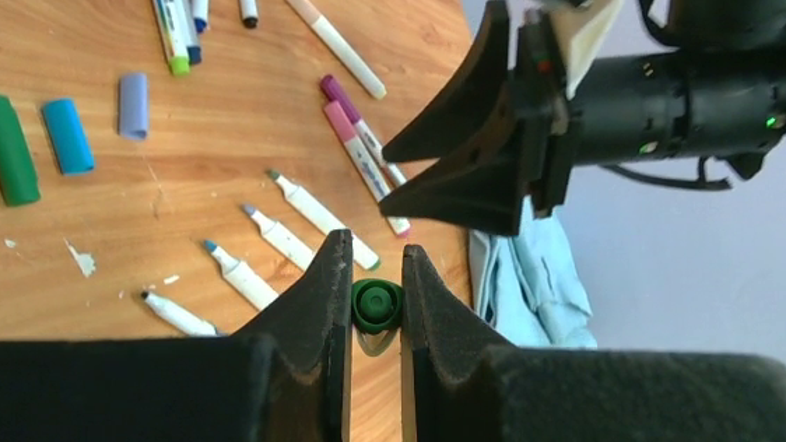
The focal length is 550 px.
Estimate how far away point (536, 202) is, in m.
0.298
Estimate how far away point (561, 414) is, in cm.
3.2
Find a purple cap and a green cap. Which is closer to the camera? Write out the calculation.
Purple cap: pixel (132, 87), depth ≈ 25.5 cm
Green cap: pixel (375, 297), depth ≈ 12.4 cm
Compare the depths: 12.4 < 25.5
Closer: green cap
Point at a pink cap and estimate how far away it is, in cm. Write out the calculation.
Location: (334, 112)
Edge pixels: (330, 102), (349, 140)
Apparent size = √((349 − 330)² + (140 − 102)²) = 42 px
True size ≈ 3.1 cm
Distance = focal length × true size ÷ apparent size = 550 × 3.1 ÷ 42 = 40.6 cm
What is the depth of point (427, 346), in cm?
7.7
